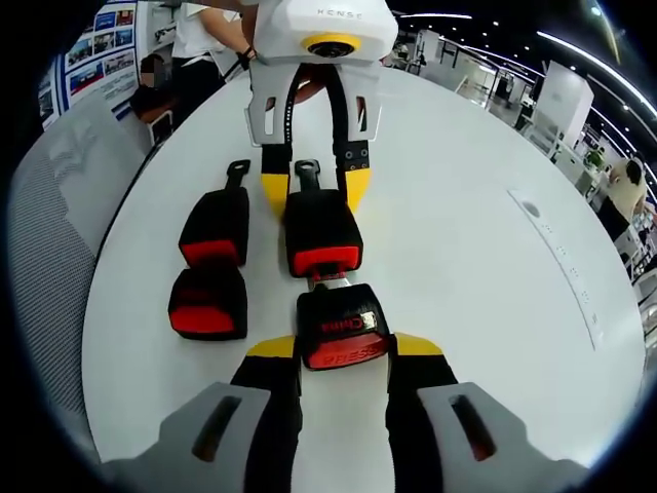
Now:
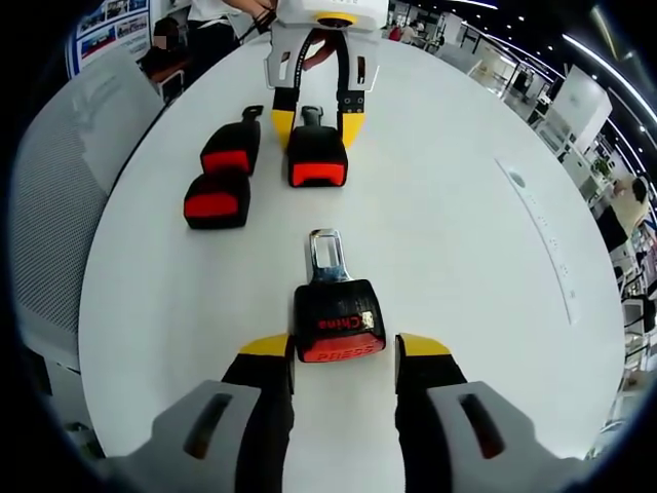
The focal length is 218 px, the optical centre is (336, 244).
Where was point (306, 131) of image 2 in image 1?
[304, 201]
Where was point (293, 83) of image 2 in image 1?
[283, 138]
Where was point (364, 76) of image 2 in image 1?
[366, 121]
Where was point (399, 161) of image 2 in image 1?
[415, 220]
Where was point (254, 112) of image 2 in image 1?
[240, 169]
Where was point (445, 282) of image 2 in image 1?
[477, 363]
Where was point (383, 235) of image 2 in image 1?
[410, 326]
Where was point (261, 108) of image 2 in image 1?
[248, 163]
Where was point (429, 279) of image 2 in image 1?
[462, 365]
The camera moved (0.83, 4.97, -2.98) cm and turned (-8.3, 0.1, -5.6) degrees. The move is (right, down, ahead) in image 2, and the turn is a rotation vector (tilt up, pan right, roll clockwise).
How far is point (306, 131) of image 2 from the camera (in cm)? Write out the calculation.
Same point in image 1: (304, 201)
Lens distortion: too large to triangulate
Estimated depth ≈ 19.0 cm
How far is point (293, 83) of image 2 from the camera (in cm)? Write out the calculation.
Same point in image 1: (283, 138)
Lens distortion: too large to triangulate
Estimated depth ≈ 15.3 cm
